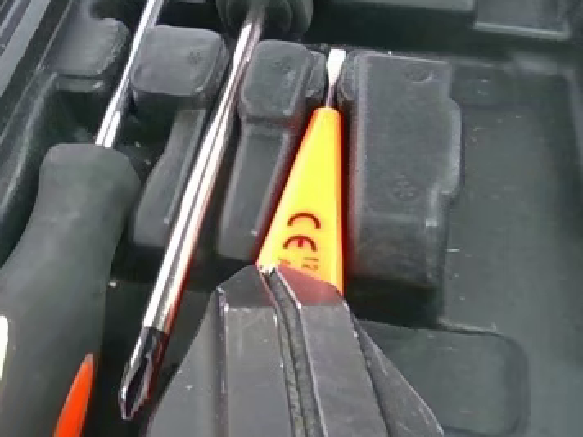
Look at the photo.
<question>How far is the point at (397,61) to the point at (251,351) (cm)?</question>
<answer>~6.9 centimeters</answer>
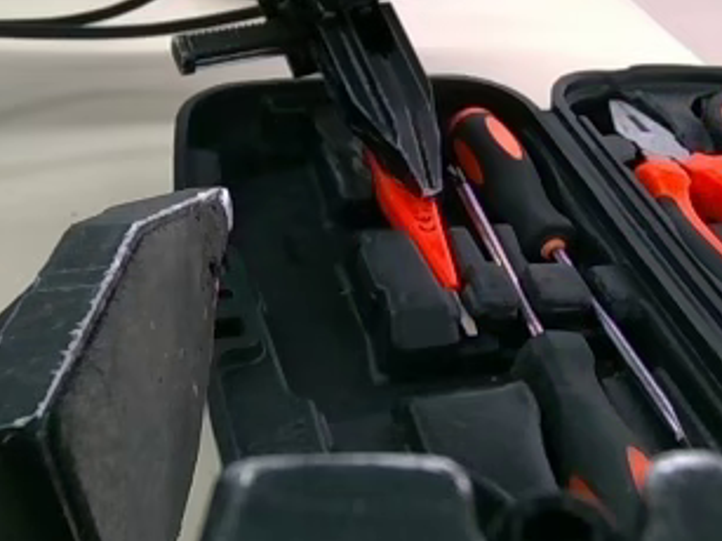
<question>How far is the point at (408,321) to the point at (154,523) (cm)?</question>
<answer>~19.1 centimeters</answer>
